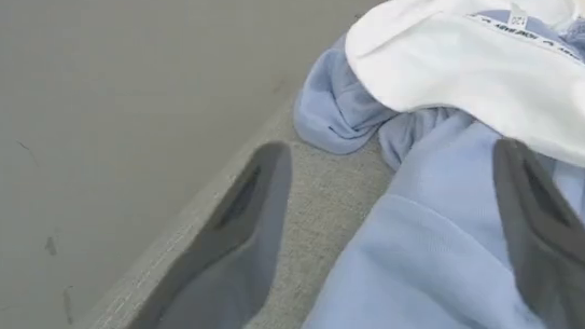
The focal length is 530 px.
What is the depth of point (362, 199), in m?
0.288
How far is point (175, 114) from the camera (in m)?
0.783
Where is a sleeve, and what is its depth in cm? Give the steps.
Location: (337, 113)
Endpoints: (310, 71), (362, 145)
Apparent size = sqrt((362 - 310)^2 + (145 - 71)^2) = 90 px
Actual size ≈ 5.5 cm
Depth = focal length * actual size / apparent size = 530 * 5.5 / 90 = 32.4 cm
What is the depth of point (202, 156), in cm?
74.1
